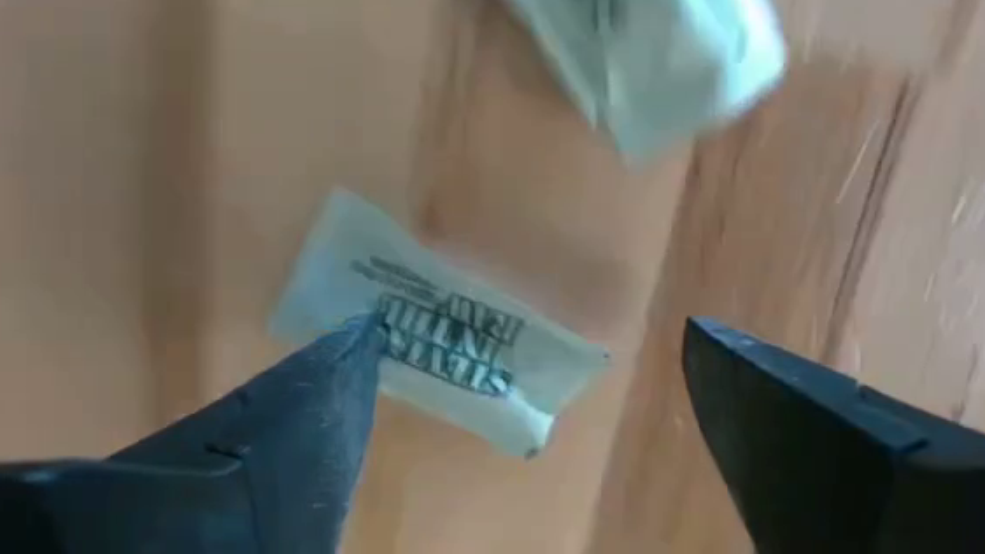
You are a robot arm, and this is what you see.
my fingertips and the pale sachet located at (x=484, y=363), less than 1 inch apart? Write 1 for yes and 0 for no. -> 1
